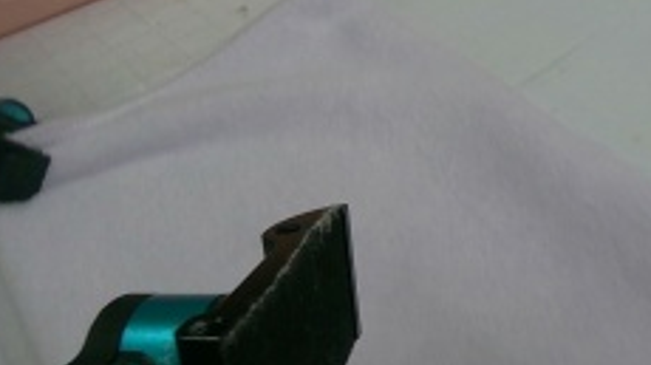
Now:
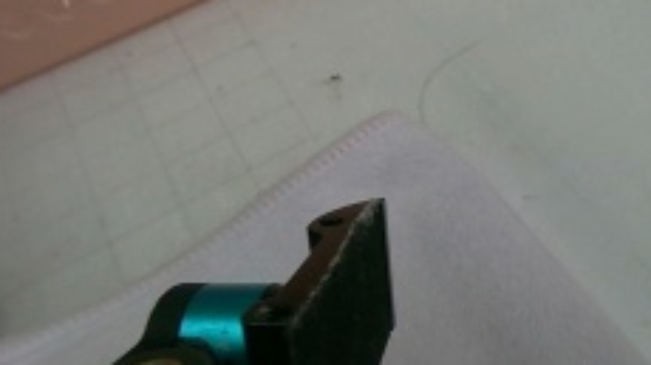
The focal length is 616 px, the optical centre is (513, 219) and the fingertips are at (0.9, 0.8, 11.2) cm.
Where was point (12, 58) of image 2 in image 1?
[1, 14]
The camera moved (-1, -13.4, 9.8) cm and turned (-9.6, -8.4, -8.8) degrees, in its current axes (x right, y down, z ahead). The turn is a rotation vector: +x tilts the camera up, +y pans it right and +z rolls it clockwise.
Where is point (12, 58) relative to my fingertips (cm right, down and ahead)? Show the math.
Same point in image 1: (1, 14)
Lens distortion: small
With the camera's turn undone = (1, 14) rotated by (9.6, 8.4, 8.8) degrees = (148, -150)
Parallax in y = -150 - 58 = -208 px
Pixels from centre = -150 - 219 = -369 px
Depth = (focal length × move down - pixels from centre × move ahead) / parallax = (616 × (-13.4) - (-369) × 9.8) / (-208) = (-8254.4 - (-3616.2)) / (-208) = -4638.2 / (-208) = 22.3 cm
Right of the camera ≈ -18.3 cm
Down from the camera ≈ -5.9 cm
Offset = (right, down, depth) - fingertips = (-18.3, -5.9, 22.3) - (0.9, 0.8, 11.2) = (-19.2, -6.7, 11.1) cm
Is that point where the fingertips would close? no
